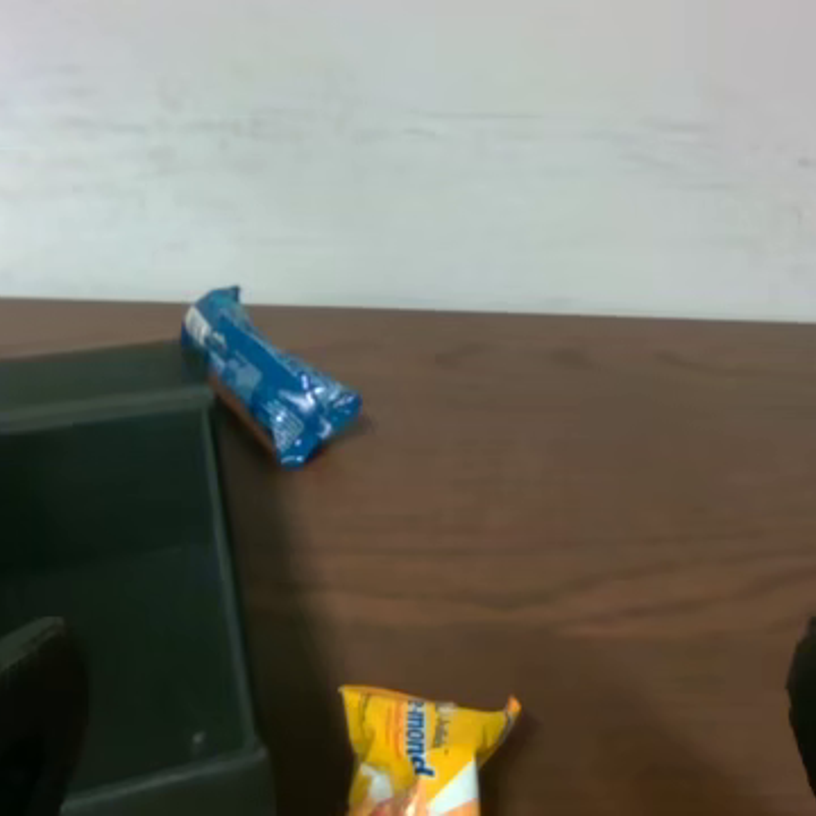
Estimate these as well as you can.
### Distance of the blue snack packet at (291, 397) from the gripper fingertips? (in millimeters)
Around 341 mm to the blue snack packet at (291, 397).

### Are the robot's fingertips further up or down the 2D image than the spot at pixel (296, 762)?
The robot's fingertips are further up in the 2D image.

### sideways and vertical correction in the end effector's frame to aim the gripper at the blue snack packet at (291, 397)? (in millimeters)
The sideways and vertical offset from the gripper's axis to the blue snack packet at (291, 397) is 81 mm to the left and 101 mm down.

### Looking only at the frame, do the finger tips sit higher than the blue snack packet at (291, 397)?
No.

